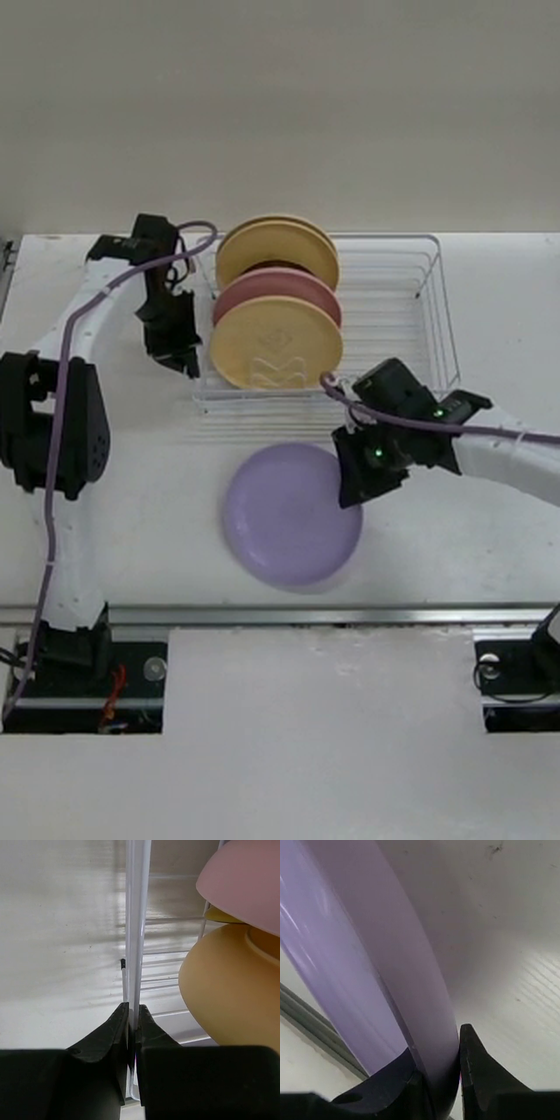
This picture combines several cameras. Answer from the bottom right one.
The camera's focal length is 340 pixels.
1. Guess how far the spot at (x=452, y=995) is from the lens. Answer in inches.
8.3 inches, roughly.
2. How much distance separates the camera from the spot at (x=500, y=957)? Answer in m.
Around 0.186 metres.
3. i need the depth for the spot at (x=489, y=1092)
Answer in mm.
74 millimetres or so.
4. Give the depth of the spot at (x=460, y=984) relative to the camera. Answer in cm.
20.5 centimetres or so.
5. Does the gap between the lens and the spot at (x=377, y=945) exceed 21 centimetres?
No
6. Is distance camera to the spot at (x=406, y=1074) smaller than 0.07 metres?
No
